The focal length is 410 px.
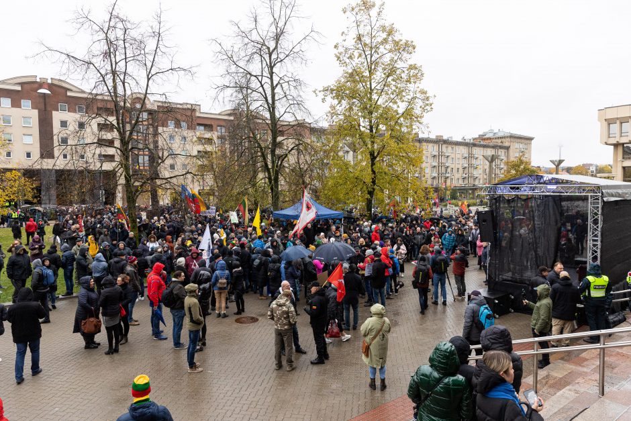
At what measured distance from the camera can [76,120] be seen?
18.3m

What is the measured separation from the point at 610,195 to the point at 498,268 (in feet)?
12.3

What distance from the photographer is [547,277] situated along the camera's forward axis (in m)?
9.97

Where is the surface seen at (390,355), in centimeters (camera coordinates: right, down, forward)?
(167, 323, 909)

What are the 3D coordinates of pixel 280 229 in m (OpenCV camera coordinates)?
(-1.90, 1.07, 22.42)

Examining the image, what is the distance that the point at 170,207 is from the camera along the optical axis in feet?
115

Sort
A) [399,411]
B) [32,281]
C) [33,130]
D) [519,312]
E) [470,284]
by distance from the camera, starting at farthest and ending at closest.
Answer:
1. [33,130]
2. [470,284]
3. [519,312]
4. [32,281]
5. [399,411]

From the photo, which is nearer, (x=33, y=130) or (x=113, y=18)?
(x=113, y=18)

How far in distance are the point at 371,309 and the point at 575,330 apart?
634cm

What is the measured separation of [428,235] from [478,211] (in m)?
5.41

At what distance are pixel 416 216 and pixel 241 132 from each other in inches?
541

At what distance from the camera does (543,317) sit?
8.09 m

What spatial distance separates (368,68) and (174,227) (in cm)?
1496

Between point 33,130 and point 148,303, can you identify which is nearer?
point 148,303

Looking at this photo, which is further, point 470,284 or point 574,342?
point 470,284

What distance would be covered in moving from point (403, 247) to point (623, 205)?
697cm

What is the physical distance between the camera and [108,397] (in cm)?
734

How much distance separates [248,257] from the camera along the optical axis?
45.6ft

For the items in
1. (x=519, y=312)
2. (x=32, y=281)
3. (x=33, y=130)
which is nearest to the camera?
(x=32, y=281)

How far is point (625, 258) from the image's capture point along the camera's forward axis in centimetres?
1254

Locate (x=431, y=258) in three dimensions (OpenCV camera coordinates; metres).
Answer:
(3.60, 1.49, 12.61)

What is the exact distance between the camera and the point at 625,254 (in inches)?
491

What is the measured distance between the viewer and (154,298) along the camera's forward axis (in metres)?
9.92
